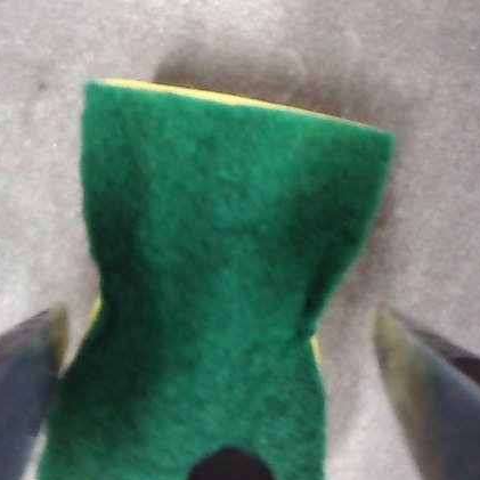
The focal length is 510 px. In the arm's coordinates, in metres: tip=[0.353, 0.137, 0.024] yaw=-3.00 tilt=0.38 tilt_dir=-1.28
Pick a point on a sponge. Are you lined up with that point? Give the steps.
Sponge: at (225, 289)
Going straight down, the gripper lands at: (221, 316)
Error right in the image ~ 0.001 m
Error up in the image ~ 0.010 m
Image right, in the arm's axes = (cos(yaw), sin(yaw)) = (cos(-3.00), sin(-3.00)) = (-0.990, -0.141)
Image up, in the arm's axes = (-sin(yaw), cos(yaw)) = (0.141, -0.990)
Move = error right * image right + error up * image up = 0.001 * (-0.990, -0.141) + 0.010 * (0.141, -0.990) = (0.000, -0.010) m
Goal = tip + move = (0.353, 0.137) + (0.000, -0.010) = (0.353, 0.127) m
Distance to move = sqrt(0.000**2 + (-0.010)**2) = 0.010 m
Lined up (within 0.02 m)? 0.010 < 0.02, so yes
